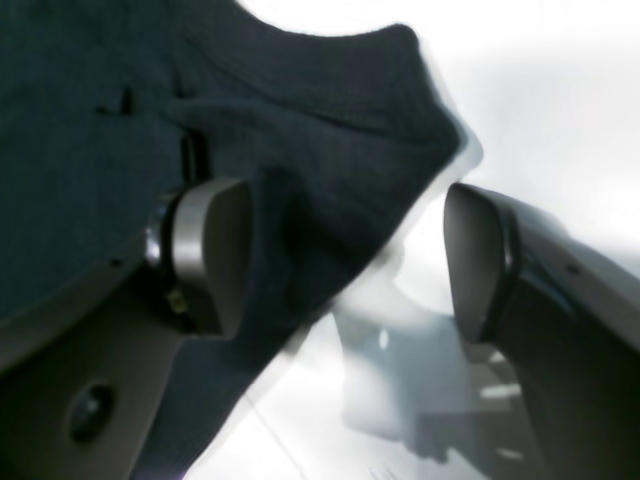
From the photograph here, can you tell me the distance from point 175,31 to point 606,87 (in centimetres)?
15.8

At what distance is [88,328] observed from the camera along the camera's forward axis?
0.062m

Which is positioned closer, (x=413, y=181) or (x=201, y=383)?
(x=413, y=181)

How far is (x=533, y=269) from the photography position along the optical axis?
0.069m

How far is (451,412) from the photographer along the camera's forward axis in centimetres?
12.2

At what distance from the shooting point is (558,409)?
65 millimetres

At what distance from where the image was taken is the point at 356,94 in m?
0.113

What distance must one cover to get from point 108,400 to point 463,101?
0.117 metres

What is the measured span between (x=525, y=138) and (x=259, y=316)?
0.108 m

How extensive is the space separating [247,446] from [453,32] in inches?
7.35

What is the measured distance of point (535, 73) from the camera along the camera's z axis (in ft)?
0.323

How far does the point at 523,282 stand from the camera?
0.230ft

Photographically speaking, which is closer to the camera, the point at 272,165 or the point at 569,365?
the point at 569,365

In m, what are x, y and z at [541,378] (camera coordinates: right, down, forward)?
(0.043, 0.027, 0.068)

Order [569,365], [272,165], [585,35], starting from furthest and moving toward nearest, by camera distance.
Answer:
[272,165], [585,35], [569,365]

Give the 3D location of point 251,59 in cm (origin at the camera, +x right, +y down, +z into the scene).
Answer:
(-2.5, -6.6, 13.5)

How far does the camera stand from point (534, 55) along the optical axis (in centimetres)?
9.8
